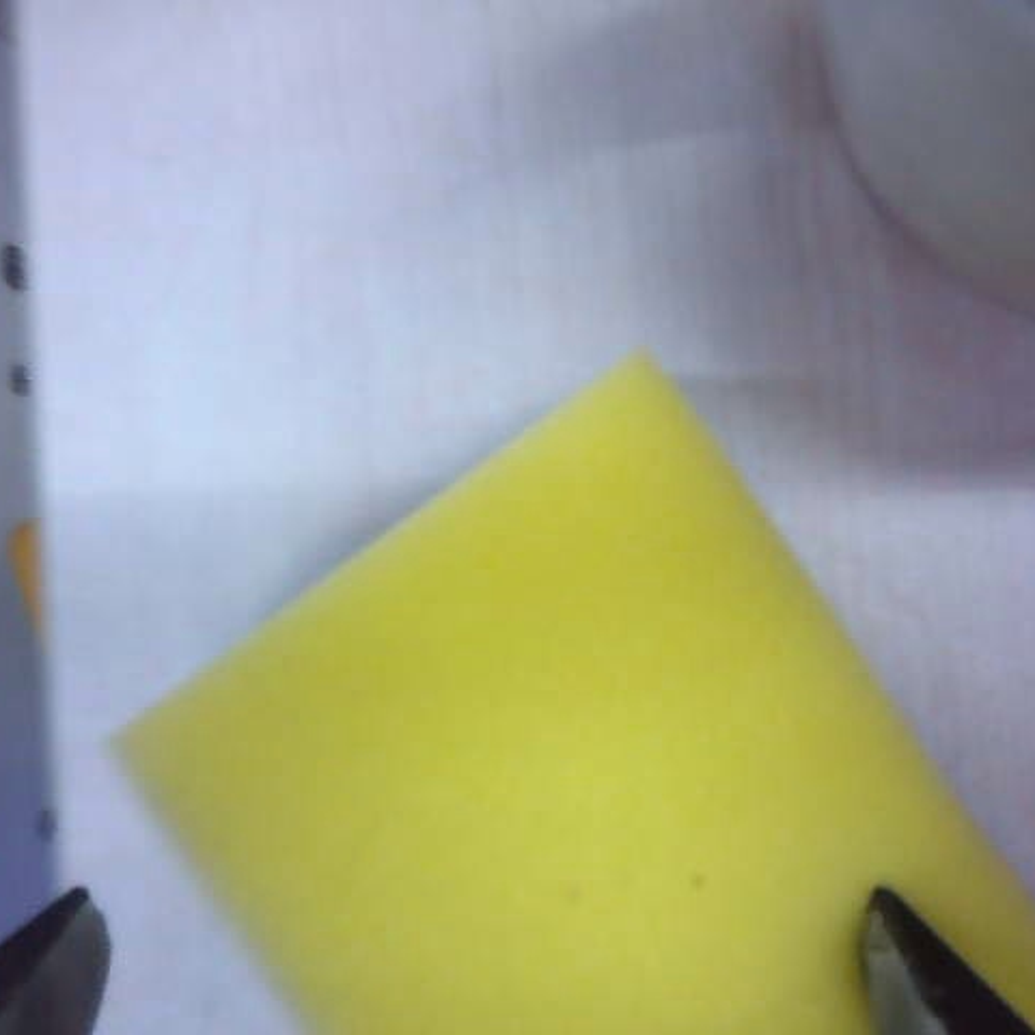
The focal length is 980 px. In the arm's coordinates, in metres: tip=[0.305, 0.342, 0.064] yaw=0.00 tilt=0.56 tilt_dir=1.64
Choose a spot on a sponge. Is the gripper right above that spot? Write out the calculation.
Sponge: pixel (561, 770)
Where the gripper would land: (483, 886)
Error right in the picture ≈ 0.008 m
Error up in the picture ≈ 0.012 m
Picture right, in the arm's axes = (cos(yaw), sin(yaw)) = (cos(0.00), sin(0.00)) = (1.000, 0.000)
Picture up, in the arm's axes = (-sin(yaw), cos(yaw)) = (0.000, 1.000)
Move = error right × picture right + error up × picture up = 0.008 × (1.000, 0.000) + 0.012 × (0.000, 1.000) = (0.008, 0.012) m
Goal = tip + move = (0.305, 0.342) + (0.008, 0.012) = (0.313, 0.354) m
Distance to move = √(0.008² + 0.012²) = 0.014 m
Lined up (within 0.02 m)? 0.014 < 0.02, so yes
